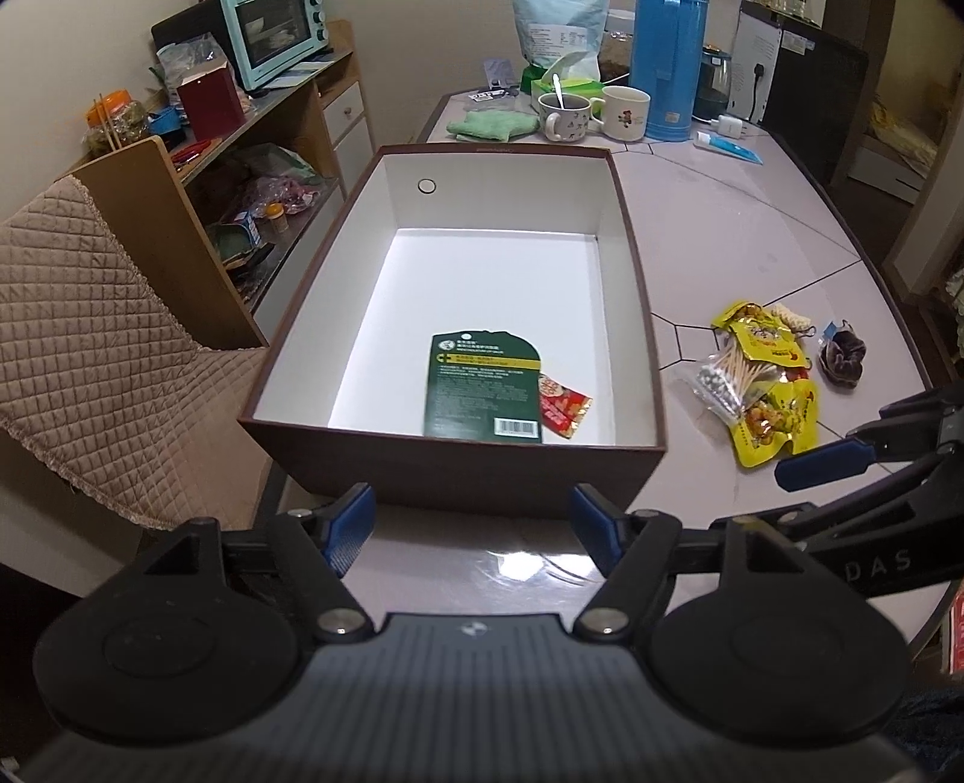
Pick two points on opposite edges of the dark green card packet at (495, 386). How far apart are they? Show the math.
Actual span: about 8.8 cm
Edge pixels: (427, 382), (539, 389)
Apparent span = sqrt((539 - 427)^2 + (389 - 382)^2) = 112 px
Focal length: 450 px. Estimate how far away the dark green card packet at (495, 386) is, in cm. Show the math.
Depth = focal length * actual span / apparent span = 450 * 8.8 / 112 = 35.4 cm
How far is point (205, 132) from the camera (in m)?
0.696
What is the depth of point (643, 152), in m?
0.633
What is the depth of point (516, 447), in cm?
22.1
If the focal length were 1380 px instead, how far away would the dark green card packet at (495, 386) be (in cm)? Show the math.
Depth = focal length * actual span / apparent span = 1380 * 8.8 / 112 = 108.4 cm
